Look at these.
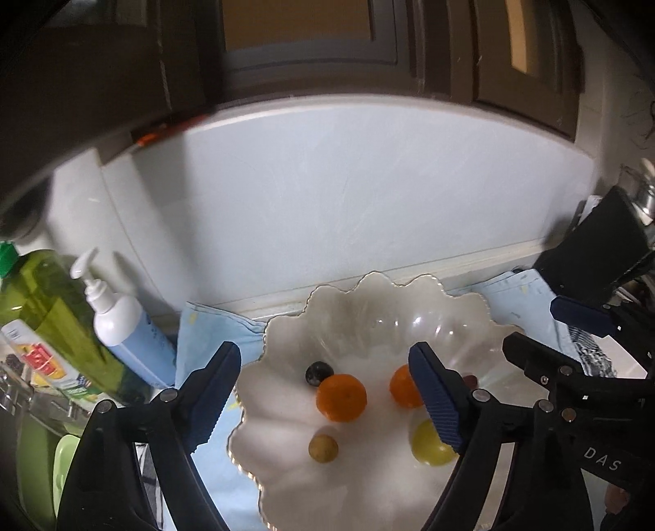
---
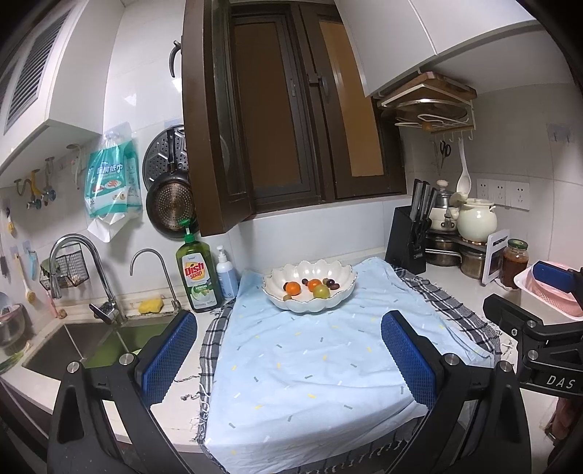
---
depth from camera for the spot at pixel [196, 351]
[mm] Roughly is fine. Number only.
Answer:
483
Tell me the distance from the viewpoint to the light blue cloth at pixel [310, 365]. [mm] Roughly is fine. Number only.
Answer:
410
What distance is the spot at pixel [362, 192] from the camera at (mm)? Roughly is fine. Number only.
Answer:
870
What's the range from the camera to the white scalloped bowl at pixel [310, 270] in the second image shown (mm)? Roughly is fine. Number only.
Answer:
790
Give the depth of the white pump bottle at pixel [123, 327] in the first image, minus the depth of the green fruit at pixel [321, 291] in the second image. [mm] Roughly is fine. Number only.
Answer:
-457
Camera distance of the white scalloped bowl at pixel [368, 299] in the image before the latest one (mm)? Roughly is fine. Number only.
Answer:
277
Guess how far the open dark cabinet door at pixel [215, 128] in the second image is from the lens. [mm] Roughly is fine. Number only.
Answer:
441
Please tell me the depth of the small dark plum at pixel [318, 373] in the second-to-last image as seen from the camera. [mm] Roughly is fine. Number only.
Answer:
237
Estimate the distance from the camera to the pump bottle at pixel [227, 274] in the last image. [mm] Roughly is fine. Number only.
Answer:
706
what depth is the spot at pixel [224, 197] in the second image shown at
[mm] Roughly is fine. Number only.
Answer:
481
